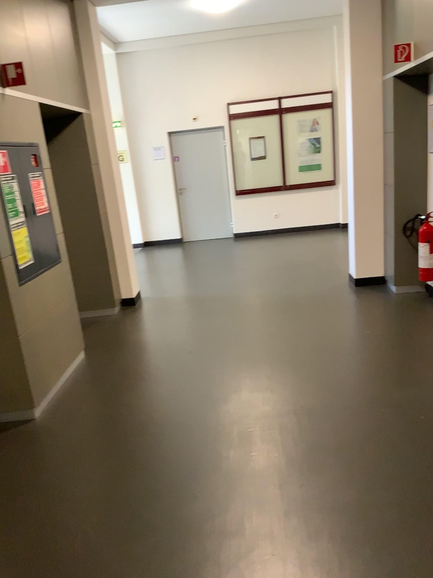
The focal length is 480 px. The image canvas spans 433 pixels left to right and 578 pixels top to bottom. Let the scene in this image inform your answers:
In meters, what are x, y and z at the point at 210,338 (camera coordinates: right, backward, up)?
(-0.05, -4.25, -0.50)

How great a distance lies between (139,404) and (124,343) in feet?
3.94

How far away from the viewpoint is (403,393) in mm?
3008

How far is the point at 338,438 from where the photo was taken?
2.63m

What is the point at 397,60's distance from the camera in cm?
393

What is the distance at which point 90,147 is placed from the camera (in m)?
4.80

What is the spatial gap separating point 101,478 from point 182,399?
0.84 meters

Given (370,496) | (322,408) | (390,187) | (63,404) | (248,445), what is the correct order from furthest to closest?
(390,187) > (63,404) > (322,408) > (248,445) > (370,496)

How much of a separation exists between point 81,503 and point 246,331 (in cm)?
228

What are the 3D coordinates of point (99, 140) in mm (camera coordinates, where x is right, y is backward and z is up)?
(-1177, -4855, 1442)

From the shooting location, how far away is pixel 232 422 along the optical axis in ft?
9.49

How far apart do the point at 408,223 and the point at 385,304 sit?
82 cm

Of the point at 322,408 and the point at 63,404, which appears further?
the point at 63,404

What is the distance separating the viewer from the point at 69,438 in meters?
2.90

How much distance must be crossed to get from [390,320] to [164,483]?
8.55ft

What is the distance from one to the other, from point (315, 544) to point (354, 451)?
0.65m

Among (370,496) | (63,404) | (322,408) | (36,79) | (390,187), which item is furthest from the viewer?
(390,187)

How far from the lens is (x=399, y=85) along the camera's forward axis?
14.5 feet

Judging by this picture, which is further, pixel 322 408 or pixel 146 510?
pixel 322 408

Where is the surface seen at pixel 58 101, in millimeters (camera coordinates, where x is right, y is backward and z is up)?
(-1355, -4145, 1563)

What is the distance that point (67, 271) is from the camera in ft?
13.3

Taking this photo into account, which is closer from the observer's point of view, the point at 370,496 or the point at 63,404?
the point at 370,496

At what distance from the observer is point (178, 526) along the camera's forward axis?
212 centimetres
